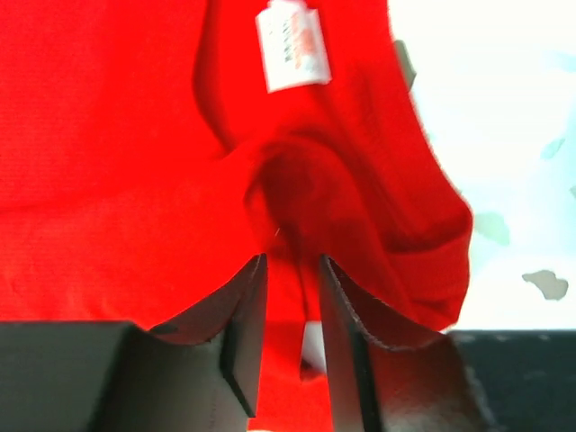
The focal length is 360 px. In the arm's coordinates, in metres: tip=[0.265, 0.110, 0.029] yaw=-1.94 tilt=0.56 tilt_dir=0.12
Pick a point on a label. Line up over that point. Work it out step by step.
Label: at (294, 58)
Going straight down, the gripper lands at: (299, 251)
Gap right in the picture ≈ -0.001 m
Gap up in the picture ≈ 0.079 m
Picture right, in the arm's axes = (cos(yaw), sin(yaw)) = (cos(-1.94), sin(-1.94)) = (-0.361, -0.933)
Picture up, in the arm's axes = (-sin(yaw), cos(yaw)) = (0.933, -0.361)
Move = gap right × picture right + gap up × picture up = -0.001 × (-0.361, -0.933) + 0.079 × (0.933, -0.361) = (0.074, -0.028) m
Goal = tip + move = (0.265, 0.110) + (0.074, -0.028) = (0.339, 0.082) m
Length of the move = √(0.074² + (-0.028)²) = 0.079 m
Lined up before the move (within 0.02 m)? 0.079 ≥ 0.02, so no
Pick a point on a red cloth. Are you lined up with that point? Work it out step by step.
Red cloth: at (155, 168)
Going straight down, the gripper lands at: (299, 251)
Gap right in the picture ≈ -0.067 m
Gap up in the picture ≈ 0.035 m
Picture right, in the arm's axes = (cos(yaw), sin(yaw)) = (cos(-1.94), sin(-1.94)) = (-0.361, -0.933)
Picture up, in the arm's axes = (-sin(yaw), cos(yaw)) = (0.933, -0.361)
Move = gap right × picture right + gap up × picture up = -0.067 × (-0.361, -0.933) + 0.035 × (0.933, -0.361) = (0.057, 0.050) m
Goal = tip + move = (0.265, 0.110) + (0.057, 0.050) = (0.322, 0.160) m
Length of the move = √(0.057² + 0.050²) = 0.076 m
Lined up (within 0.02 m)? 0.076 ≥ 0.02, so no
